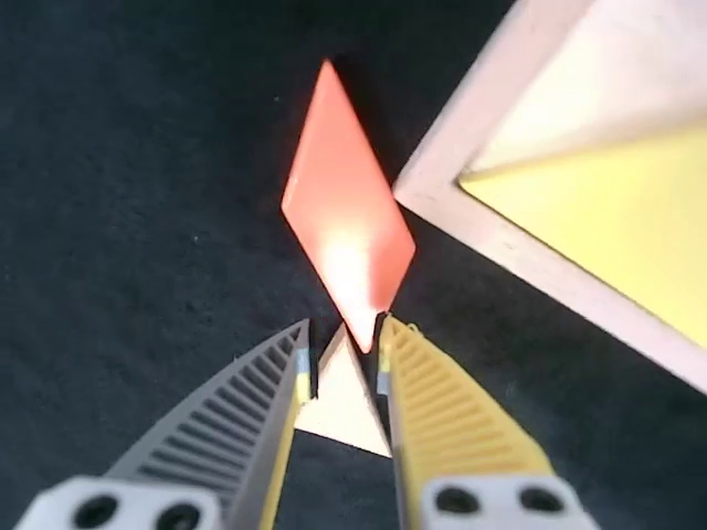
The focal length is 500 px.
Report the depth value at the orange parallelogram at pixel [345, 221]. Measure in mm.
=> 124 mm
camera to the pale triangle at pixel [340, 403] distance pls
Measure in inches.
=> 5.9 in
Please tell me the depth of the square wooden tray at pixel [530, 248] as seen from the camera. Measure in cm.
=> 12.6 cm
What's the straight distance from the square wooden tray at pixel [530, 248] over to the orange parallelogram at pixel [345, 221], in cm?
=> 4.7 cm
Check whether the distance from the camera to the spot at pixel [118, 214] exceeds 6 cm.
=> yes
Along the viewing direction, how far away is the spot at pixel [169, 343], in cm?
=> 14.8 cm
